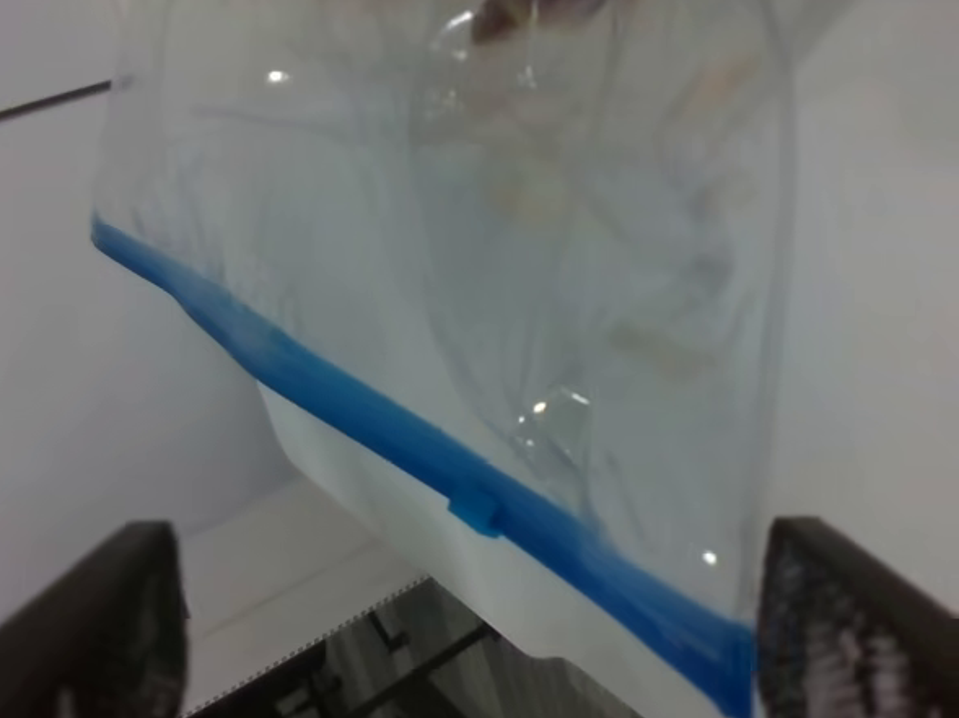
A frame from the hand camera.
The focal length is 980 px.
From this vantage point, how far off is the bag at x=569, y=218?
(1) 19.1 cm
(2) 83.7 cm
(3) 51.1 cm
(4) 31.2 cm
(4) 31.2 cm
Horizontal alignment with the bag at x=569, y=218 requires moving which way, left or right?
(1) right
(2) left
(1) right
